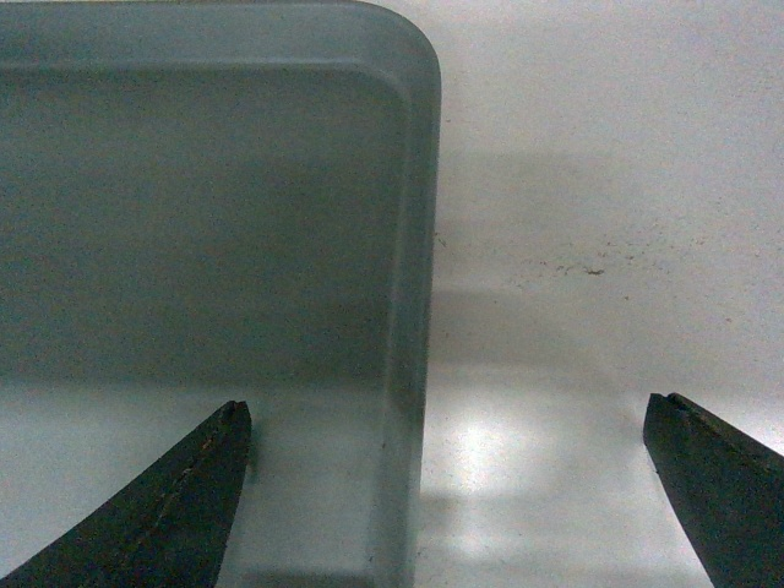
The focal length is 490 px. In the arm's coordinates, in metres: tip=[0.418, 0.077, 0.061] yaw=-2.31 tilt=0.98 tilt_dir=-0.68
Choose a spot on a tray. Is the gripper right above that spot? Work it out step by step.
Tray: pixel (218, 165)
Spot straight below the gripper: (444, 420)
Offset right in the picture ≈ -0.063 m
Offset up in the picture ≈ 0.070 m
Picture right, in the arm's axes = (cos(yaw), sin(yaw)) = (cos(-2.31), sin(-2.31)) = (-0.674, -0.739)
Picture up, in the arm's axes = (-sin(yaw), cos(yaw)) = (0.739, -0.674)
Move = offset right × picture right + offset up × picture up = -0.063 × (-0.674, -0.739) + 0.070 × (0.739, -0.674) = (0.094, -0.001) m
Target = tip + move = (0.418, 0.077) + (0.094, -0.001) = (0.512, 0.076) m
Length of the move = √(0.094² + (-0.001)²) = 0.094 m
Lined up (within 0.02 m)? 0.094 ≥ 0.02, so no
